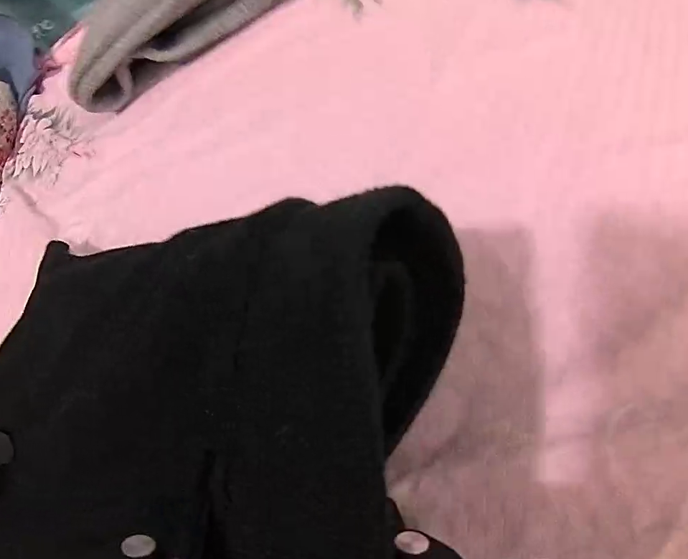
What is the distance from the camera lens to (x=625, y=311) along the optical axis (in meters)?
0.126

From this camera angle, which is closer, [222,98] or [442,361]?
[442,361]

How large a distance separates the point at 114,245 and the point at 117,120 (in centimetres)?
15.9

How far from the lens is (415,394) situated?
0.444 ft

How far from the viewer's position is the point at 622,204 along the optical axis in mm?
142

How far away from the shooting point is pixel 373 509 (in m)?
0.075

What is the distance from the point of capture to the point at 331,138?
8.78 inches

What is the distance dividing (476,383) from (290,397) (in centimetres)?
7.0

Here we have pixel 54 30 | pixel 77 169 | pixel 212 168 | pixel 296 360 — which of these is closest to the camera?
pixel 296 360

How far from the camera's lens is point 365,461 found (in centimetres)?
8.1

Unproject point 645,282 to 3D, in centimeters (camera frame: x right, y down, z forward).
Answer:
(10.5, -0.4, 12.7)

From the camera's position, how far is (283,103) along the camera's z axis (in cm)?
25.3

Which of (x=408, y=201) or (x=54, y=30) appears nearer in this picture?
(x=408, y=201)

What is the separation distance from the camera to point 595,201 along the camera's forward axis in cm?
14.8

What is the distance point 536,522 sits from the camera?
108 millimetres

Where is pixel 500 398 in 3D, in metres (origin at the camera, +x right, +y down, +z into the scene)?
(0.051, 0.036, 0.132)

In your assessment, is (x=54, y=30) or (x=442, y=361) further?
(x=54, y=30)

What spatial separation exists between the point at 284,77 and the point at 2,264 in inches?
15.33

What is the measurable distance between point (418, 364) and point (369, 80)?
6.55 inches

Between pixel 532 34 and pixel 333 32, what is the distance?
129 mm

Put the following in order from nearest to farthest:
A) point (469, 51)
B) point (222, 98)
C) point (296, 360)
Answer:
point (296, 360) → point (469, 51) → point (222, 98)

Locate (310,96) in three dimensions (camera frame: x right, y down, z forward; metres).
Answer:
(-0.016, -0.108, 0.245)

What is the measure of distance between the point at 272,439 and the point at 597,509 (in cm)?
9.9
